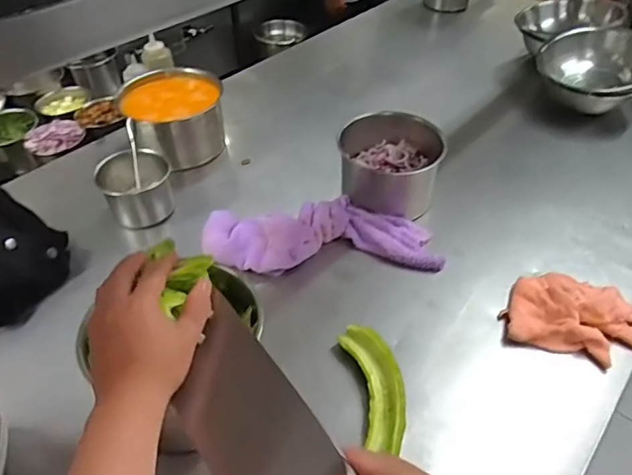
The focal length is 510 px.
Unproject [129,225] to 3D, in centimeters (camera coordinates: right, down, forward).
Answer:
(-31.6, -2.0, 87.0)

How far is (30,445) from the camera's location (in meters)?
0.624

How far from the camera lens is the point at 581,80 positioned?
3.605 feet

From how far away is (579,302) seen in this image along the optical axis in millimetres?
679

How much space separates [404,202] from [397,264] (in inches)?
4.43

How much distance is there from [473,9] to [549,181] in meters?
1.846

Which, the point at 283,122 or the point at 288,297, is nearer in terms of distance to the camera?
the point at 288,297

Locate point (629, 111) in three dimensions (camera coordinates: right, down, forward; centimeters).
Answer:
(69.3, -27.8, 111.4)

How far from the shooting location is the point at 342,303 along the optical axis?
748 millimetres

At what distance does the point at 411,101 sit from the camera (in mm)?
1308

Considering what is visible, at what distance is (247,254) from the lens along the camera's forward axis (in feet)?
2.546

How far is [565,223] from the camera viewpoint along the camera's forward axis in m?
0.831

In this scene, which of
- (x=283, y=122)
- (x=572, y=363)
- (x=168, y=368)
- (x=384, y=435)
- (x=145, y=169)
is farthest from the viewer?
(x=283, y=122)

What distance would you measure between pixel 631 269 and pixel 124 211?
809 mm

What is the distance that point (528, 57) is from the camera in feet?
4.086

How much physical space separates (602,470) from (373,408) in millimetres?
1125

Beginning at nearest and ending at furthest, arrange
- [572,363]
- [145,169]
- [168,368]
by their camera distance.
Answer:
[168,368] → [572,363] → [145,169]

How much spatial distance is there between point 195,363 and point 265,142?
97.2cm

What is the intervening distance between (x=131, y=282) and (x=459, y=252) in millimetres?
523

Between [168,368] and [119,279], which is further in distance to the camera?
[119,279]

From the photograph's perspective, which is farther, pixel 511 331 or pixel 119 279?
pixel 511 331

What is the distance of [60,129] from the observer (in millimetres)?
1076

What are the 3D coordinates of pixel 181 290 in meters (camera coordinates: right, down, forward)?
(-0.127, 0.050, 0.481)
